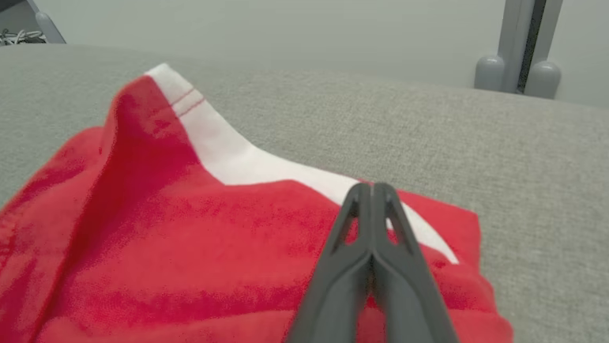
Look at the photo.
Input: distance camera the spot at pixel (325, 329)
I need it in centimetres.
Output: That's 6.5cm.
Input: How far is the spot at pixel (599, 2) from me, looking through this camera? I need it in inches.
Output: Estimated at 14.9in.
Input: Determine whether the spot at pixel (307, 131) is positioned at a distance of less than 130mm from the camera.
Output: no
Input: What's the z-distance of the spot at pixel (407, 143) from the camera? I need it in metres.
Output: The depth is 0.213m.
